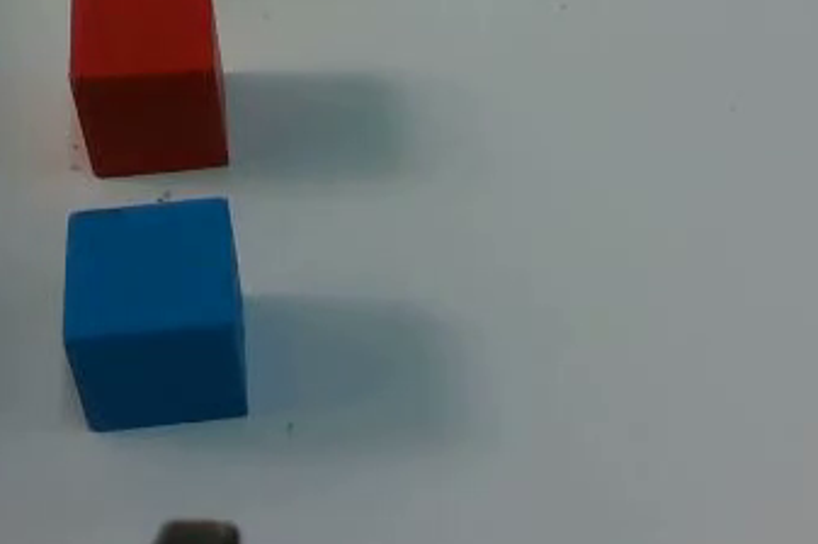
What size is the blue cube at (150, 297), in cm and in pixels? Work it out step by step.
Actual size ≈ 6.6 cm
Edges: (140, 207), (164, 424)
Size in pixels = √((164 − 140)² + (424 − 207)²) = 218 px
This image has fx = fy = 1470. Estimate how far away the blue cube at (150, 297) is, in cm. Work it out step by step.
Distance = focal length × actual size ÷ size in pixels = 1470 × 6.6 ÷ 218 = 44.5 cm
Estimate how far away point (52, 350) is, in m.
0.472
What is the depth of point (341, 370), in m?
0.459
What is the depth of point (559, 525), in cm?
42.3
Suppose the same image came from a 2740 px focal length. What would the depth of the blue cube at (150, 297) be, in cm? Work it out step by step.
Distance = focal length × actual size ÷ size in pixels = 2740 × 6.6 ÷ 218 = 83.0 cm
